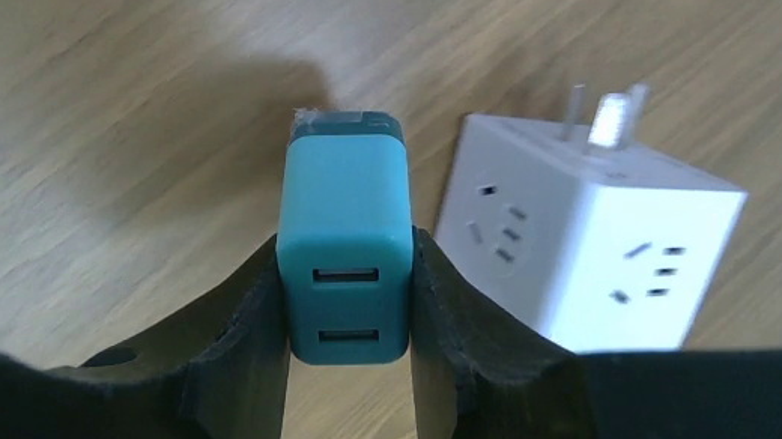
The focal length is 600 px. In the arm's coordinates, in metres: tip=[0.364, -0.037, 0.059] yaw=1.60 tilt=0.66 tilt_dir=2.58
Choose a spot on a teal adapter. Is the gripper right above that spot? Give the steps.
Teal adapter: pixel (345, 239)
Where the gripper would land: (351, 246)
Offset right in the picture ≈ -0.011 m
Offset up in the picture ≈ 0.017 m
Picture right, in the arm's axes = (cos(yaw), sin(yaw)) = (cos(1.60), sin(1.60)) = (-0.029, 1.000)
Picture up, in the arm's axes = (-sin(yaw), cos(yaw)) = (-1.000, -0.029)
Move = offset right * picture right + offset up * picture up = -0.011 * (-0.029, 1.000) + 0.017 * (-1.000, -0.029) = (-0.017, -0.011) m
Goal = tip + move = (0.364, -0.037) + (-0.017, -0.011) = (0.347, -0.048) m
Length of the move = sqrt((-0.017)^2 + (-0.011)^2) = 0.02025 m
Lined up (within 0.02 m)? 0.02025 >= 0.02, so no
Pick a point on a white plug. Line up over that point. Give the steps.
White plug: pixel (588, 232)
Where the gripper would land: (351, 246)
Offset right in the picture ≈ 0.051 m
Offset up in the picture ≈ 0.005 m
Picture right, in the arm's axes = (cos(yaw), sin(yaw)) = (cos(1.60), sin(1.60)) = (-0.029, 1.000)
Picture up, in the arm's axes = (-sin(yaw), cos(yaw)) = (-1.000, -0.029)
Move = offset right * picture right + offset up * picture up = 0.051 * (-0.029, 1.000) + 0.005 * (-1.000, -0.029) = (-0.006, 0.051) m
Goal = tip + move = (0.364, -0.037) + (-0.006, 0.051) = (0.358, 0.014) m
Length of the move = sqrt((-0.006)^2 + 0.051^2) = 0.051 m
Already lined up (within 0.02 m)? 0.051 >= 0.02, so no
